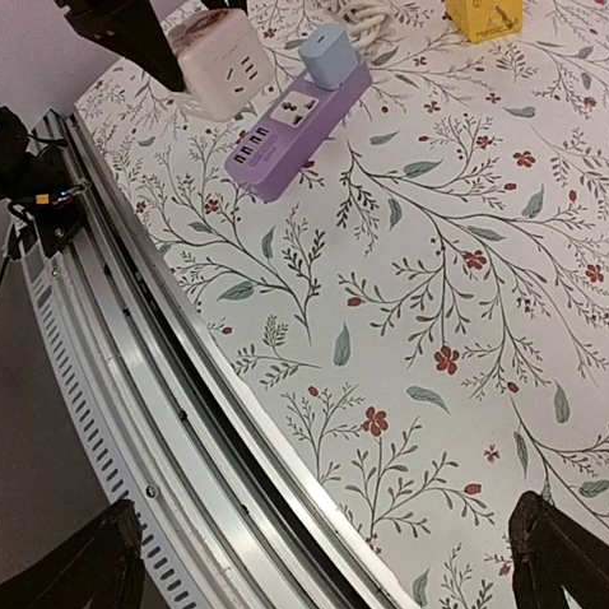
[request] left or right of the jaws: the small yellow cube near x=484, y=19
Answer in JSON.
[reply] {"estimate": "right"}
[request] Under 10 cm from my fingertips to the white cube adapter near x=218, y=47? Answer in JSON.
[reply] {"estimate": false}
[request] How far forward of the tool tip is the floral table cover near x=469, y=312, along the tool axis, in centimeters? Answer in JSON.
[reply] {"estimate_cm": 19.3}
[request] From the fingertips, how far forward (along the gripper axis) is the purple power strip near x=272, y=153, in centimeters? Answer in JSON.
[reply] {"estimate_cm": 29.8}
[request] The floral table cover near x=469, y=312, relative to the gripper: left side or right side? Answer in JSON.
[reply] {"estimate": "right"}
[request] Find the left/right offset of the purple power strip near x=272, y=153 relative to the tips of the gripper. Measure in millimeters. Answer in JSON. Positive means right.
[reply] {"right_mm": -39}
